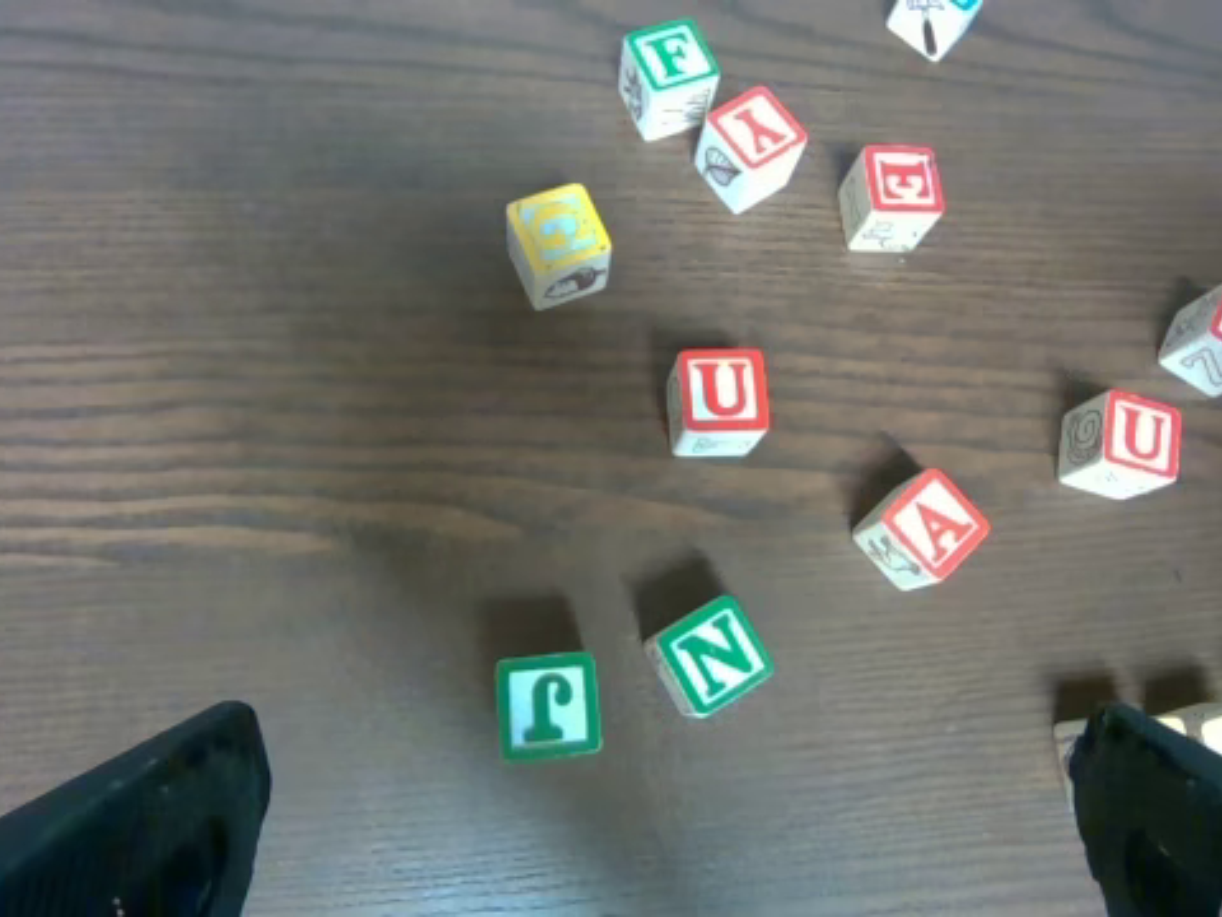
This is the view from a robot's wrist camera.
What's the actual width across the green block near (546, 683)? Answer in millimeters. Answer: I'd estimate 29 mm.
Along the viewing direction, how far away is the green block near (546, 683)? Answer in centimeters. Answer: Somewhere near 25.3 cm.
